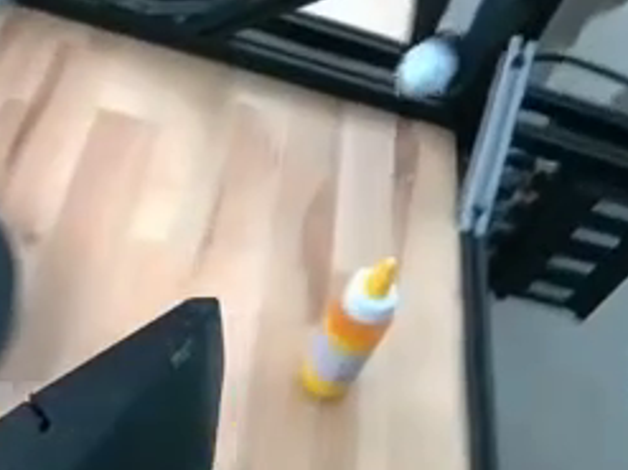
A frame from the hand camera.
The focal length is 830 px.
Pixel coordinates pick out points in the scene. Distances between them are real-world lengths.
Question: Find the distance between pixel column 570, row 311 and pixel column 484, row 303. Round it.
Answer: About 31cm

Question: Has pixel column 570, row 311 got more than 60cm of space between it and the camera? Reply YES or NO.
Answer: YES

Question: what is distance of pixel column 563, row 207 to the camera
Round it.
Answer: About 73cm

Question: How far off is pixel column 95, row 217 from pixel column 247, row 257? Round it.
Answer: About 10cm

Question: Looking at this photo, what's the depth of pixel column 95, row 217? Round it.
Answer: About 53cm

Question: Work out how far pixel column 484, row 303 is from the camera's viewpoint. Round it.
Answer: About 58cm

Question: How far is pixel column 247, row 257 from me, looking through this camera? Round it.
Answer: About 55cm

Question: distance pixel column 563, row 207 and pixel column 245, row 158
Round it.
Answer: About 31cm

